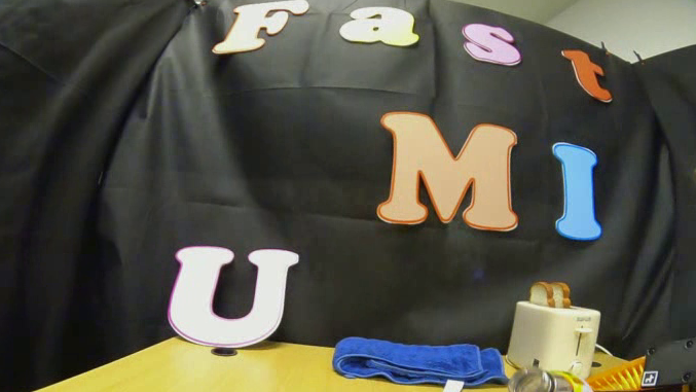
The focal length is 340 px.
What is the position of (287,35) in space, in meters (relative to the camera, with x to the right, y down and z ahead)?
(-0.197, -0.645, 1.007)

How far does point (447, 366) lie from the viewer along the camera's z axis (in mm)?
510

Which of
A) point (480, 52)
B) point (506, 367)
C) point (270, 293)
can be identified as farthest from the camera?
point (480, 52)

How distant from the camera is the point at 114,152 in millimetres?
693

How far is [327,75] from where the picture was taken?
921 mm

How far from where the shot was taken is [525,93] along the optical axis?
2.849ft

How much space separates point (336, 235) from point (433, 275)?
0.841 ft

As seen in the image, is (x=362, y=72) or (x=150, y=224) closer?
(x=150, y=224)

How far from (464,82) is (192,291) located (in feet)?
3.117

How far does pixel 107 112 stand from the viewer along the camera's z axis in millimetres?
656

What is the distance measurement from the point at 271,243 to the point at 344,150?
32.3 cm

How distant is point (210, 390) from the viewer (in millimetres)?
348

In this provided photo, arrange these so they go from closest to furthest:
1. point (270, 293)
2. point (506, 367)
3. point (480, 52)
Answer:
1. point (506, 367)
2. point (270, 293)
3. point (480, 52)

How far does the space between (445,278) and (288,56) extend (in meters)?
0.874

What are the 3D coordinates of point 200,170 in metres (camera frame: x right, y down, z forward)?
(-0.393, -0.095, 0.833)

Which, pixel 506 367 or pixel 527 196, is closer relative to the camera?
pixel 506 367

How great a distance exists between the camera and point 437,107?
33.75 inches

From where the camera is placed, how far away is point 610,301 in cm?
67.0

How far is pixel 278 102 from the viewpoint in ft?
2.954

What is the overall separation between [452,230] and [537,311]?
29.6 centimetres

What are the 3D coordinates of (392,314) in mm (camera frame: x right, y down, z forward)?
(108, 314, 727)

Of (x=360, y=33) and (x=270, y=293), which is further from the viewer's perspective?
(x=360, y=33)

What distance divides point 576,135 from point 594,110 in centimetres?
19.0
